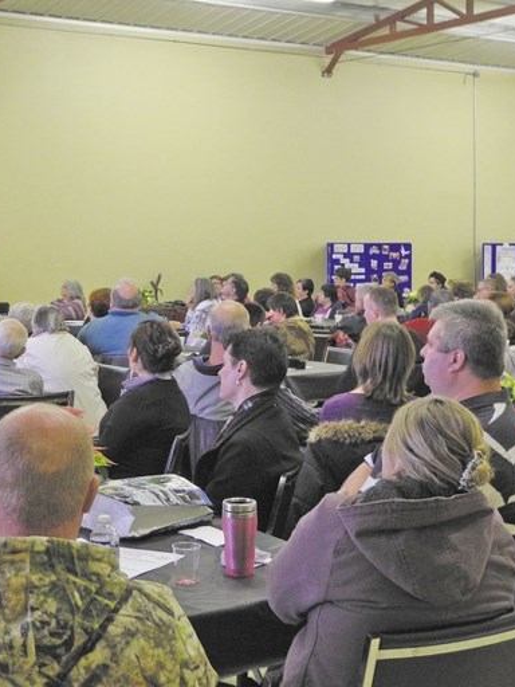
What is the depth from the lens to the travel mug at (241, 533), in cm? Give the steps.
Edge pixels: (239, 497), (239, 578)
True size across the view ~ 19.0 cm
Size in the image = 578 - 497 = 81 px
Focal length ~ 1080 px
Distance = focal length * true size / size in the image = 1080 * 19.0 / 81 = 253.3 cm
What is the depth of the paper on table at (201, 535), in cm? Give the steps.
Edge pixels: (182, 530), (222, 545)
True size across the view ~ 11.2 cm
Size in the image = sqrt((222 - 182)**2 + (545 - 530)**2) = 43 px
Distance = focal length * true size / size in the image = 1080 * 11.2 / 43 = 281.3 cm
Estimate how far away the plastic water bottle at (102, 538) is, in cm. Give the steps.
Edge pixels: (98, 515), (118, 558)
True size across the view ~ 11.8 cm
Size in the image = sqrt((118 - 98)**2 + (558 - 515)**2) = 47 px
Distance = focal length * true size / size in the image = 1080 * 11.8 / 47 = 271.1 cm
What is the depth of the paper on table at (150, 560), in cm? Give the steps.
Edge pixels: (118, 552), (176, 559)
True size across the view ~ 13.9 cm
Size in the image = sqrt((176 - 118)**2 + (559 - 552)**2) = 58 px
Distance = focal length * true size / size in the image = 1080 * 13.9 / 58 = 258.8 cm
